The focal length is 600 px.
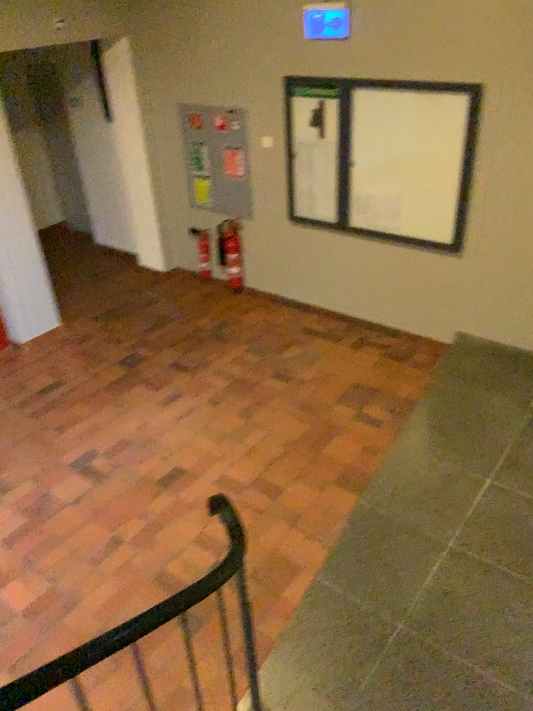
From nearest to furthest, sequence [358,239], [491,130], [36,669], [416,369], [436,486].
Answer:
1. [36,669]
2. [436,486]
3. [491,130]
4. [416,369]
5. [358,239]

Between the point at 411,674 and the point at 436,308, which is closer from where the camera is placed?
the point at 411,674

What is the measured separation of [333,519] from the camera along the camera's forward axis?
11.0 ft

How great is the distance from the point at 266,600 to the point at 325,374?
1.98 m

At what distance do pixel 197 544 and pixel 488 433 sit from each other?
6.13 feet

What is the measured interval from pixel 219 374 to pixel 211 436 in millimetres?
739

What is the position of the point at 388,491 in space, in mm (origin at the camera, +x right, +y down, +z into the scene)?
(686, 800, 3318)

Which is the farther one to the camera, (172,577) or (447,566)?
(172,577)

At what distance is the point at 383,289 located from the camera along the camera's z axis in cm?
495

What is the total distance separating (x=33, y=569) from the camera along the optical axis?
126 inches

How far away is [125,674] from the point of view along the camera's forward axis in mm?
2625

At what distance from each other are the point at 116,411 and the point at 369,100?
9.48ft

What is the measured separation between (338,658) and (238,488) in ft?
4.23

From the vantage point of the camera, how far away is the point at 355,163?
4.59 meters

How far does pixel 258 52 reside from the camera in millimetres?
4742

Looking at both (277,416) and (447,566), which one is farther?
(277,416)

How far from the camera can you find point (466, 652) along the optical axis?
2.51 metres

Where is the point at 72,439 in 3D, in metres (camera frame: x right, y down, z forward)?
(-1.33, 0.63, 4.11)

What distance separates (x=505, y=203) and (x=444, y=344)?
1226 millimetres

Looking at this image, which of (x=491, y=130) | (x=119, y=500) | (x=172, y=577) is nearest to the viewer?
(x=172, y=577)

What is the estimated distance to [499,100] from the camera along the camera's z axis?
374 cm

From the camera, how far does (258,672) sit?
2.46 meters

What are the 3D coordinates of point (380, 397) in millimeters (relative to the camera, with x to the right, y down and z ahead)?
(830, 356, 4305)
